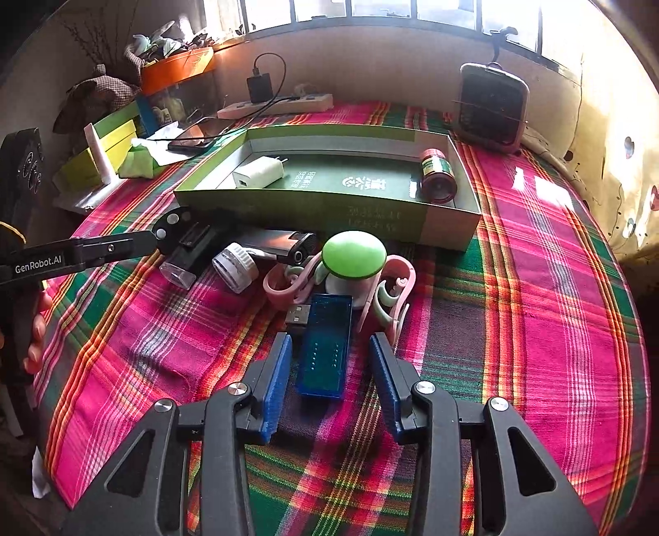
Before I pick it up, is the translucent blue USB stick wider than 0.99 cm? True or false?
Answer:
true
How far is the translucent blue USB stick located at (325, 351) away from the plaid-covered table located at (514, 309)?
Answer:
around 12.6 cm
